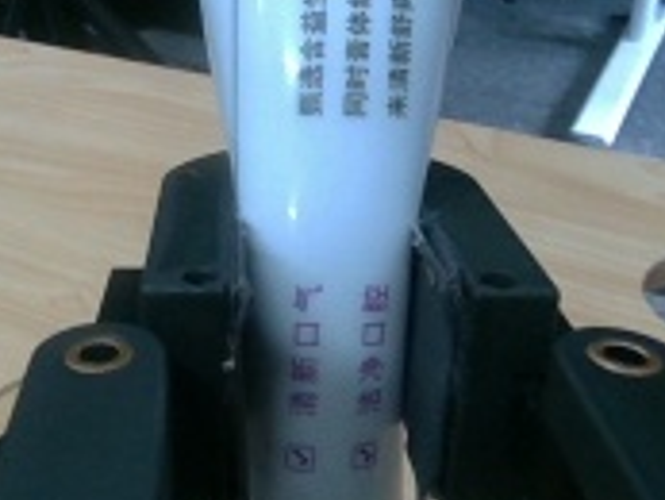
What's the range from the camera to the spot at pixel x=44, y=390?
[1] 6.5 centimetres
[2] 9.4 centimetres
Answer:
[1] 6.5 centimetres
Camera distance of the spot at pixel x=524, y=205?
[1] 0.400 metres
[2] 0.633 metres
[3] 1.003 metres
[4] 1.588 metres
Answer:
[1] 0.400 metres
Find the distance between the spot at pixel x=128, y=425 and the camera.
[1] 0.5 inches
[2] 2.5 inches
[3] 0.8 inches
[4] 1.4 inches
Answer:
[2] 2.5 inches
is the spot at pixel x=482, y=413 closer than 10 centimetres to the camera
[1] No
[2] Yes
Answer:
[2] Yes
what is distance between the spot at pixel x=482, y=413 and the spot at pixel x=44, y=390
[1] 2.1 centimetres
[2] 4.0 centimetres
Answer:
[2] 4.0 centimetres
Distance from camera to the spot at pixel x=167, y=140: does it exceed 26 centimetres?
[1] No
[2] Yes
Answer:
[2] Yes
